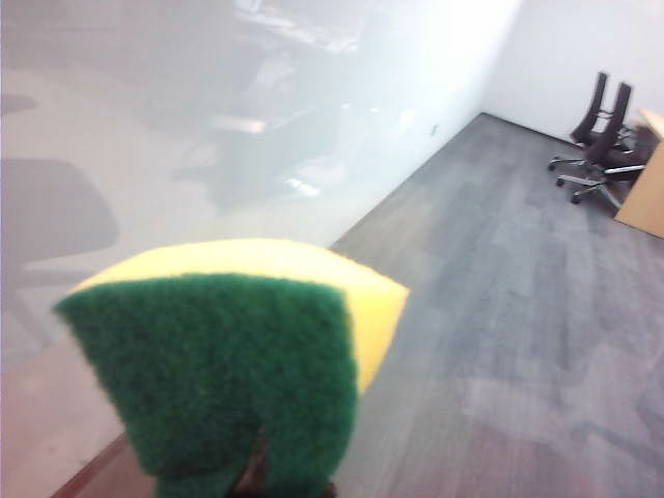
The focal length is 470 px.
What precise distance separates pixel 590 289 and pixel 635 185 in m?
1.367

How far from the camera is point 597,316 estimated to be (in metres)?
2.369

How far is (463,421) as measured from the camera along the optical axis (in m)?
1.578

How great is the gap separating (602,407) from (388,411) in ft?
2.914

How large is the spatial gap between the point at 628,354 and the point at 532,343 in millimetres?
492

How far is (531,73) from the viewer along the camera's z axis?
4.611 meters

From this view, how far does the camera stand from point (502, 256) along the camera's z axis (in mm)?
2685

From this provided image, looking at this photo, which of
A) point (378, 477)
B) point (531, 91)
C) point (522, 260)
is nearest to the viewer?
point (378, 477)

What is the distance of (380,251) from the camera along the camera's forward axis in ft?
7.866

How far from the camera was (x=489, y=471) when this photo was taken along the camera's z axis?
143.6cm

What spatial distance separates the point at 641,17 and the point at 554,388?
3723 millimetres

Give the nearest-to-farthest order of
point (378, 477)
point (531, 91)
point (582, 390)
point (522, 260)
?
point (378, 477)
point (582, 390)
point (522, 260)
point (531, 91)

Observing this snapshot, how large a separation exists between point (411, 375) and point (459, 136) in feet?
11.255

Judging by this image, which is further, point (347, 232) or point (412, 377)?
point (347, 232)

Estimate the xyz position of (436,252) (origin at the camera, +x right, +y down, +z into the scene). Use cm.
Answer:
(52.8, 2.7, 253.2)

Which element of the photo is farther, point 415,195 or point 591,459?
point 415,195

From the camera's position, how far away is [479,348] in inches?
76.13

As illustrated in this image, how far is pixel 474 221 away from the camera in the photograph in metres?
3.003

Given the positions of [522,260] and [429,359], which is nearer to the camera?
[429,359]

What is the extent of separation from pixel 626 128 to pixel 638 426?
286.2 cm

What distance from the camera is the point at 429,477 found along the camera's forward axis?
136.7 centimetres

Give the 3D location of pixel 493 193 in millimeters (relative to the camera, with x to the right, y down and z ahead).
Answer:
(1153, -401, 3509)

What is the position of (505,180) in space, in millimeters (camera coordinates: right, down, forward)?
(1368, -551, 3858)
